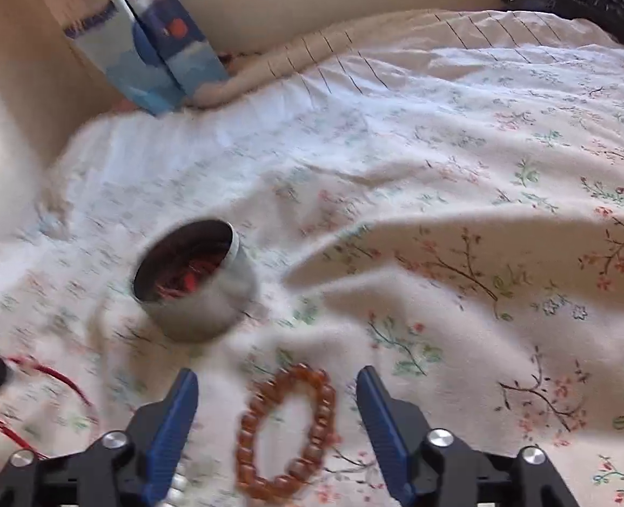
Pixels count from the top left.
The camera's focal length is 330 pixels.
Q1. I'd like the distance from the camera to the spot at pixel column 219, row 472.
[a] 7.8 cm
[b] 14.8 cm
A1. [b] 14.8 cm

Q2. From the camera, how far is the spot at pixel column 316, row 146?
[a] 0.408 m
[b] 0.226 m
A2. [a] 0.408 m

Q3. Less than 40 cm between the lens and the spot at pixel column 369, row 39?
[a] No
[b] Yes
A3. [a] No

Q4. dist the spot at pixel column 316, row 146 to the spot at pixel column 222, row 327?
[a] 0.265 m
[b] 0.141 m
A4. [a] 0.265 m

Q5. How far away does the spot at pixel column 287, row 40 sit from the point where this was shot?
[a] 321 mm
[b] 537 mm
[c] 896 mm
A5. [c] 896 mm

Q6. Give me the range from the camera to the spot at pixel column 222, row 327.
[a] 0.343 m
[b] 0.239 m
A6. [b] 0.239 m

